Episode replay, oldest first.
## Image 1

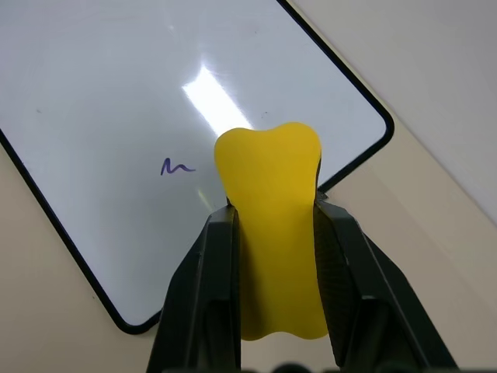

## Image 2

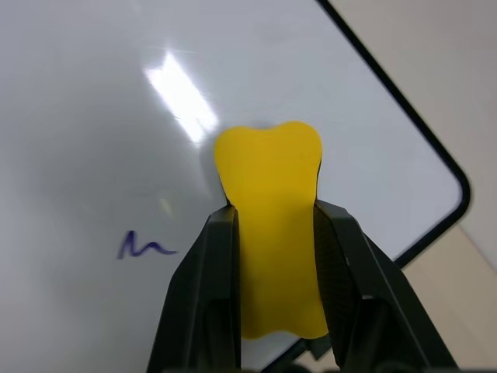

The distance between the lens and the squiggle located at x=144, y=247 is 11 cm.
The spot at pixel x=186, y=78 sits 12 cm from the camera.
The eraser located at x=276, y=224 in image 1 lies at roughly 9 cm from the camera.
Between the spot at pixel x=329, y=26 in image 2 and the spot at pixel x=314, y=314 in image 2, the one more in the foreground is the spot at pixel x=314, y=314 in image 2.
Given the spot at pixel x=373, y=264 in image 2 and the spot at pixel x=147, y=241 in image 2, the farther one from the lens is the spot at pixel x=147, y=241 in image 2.
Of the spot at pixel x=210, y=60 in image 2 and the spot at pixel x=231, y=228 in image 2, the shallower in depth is the spot at pixel x=231, y=228 in image 2.
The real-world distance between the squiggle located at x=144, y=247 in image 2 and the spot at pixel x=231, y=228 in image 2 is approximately 5 cm.
